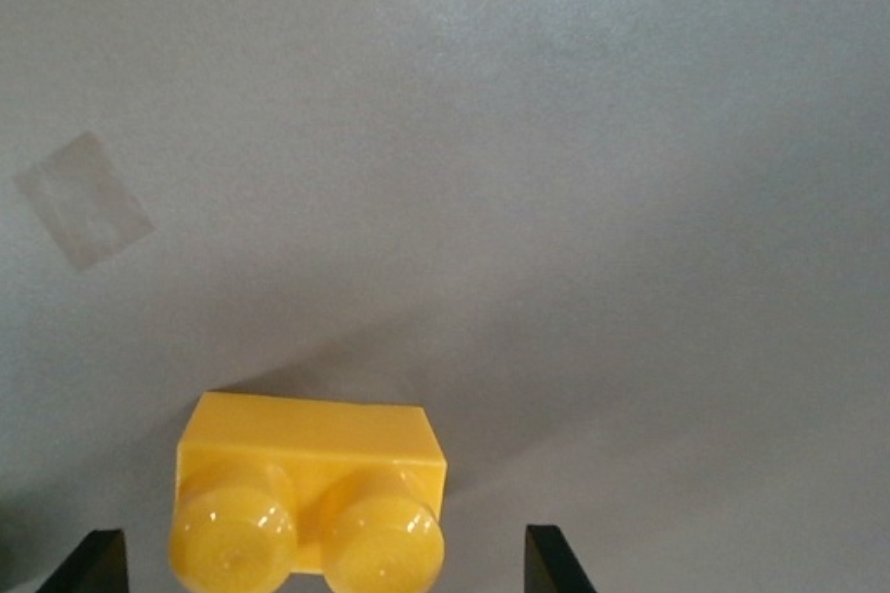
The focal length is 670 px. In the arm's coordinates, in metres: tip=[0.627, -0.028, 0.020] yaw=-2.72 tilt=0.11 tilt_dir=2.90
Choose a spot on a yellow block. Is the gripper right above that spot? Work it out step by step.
Yellow block: at (311, 501)
Going straight down, the gripper lands at: (329, 540)
Offset right in the picture ≈ -0.004 m
Offset up in the picture ≈ 0.014 m
Picture right, in the arm's axes = (cos(yaw), sin(yaw)) = (cos(-2.72), sin(-2.72)) = (-0.912, -0.409)
Picture up, in the arm's axes = (-sin(yaw), cos(yaw)) = (0.409, -0.912)
Move = offset right * picture right + offset up * picture up = -0.004 * (-0.912, -0.409) + 0.014 * (0.409, -0.912) = (0.009, -0.011) m
Target = tip + move = (0.627, -0.028) + (0.009, -0.011) = (0.636, -0.039) m
Length of the move = sqrt(0.009^2 + (-0.011)^2) = 0.014 m
Lined up (within 0.02 m)? 0.014 < 0.02, so yes
